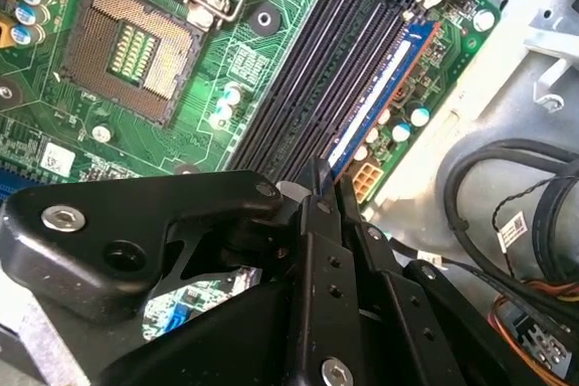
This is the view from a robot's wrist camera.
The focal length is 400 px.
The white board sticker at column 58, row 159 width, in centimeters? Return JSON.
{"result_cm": 1.2}
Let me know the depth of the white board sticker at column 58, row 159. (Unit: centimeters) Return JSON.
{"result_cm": 17.3}
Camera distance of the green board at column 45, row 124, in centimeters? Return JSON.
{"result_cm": 16.5}
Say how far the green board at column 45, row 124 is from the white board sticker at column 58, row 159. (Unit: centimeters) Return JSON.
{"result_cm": 1.6}
